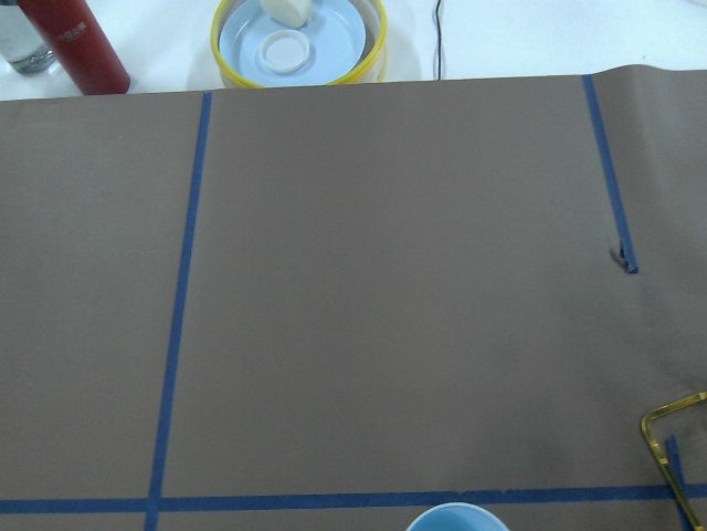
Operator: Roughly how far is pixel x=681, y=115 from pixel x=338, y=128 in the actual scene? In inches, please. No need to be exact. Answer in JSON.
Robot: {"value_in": 13}
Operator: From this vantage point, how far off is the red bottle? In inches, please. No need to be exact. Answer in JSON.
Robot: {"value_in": 23}
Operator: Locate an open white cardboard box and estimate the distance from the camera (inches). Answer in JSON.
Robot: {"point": null, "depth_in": null}
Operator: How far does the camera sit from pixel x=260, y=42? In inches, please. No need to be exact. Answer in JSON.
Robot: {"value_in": 26}
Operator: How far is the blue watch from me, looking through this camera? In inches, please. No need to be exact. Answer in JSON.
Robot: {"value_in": null}
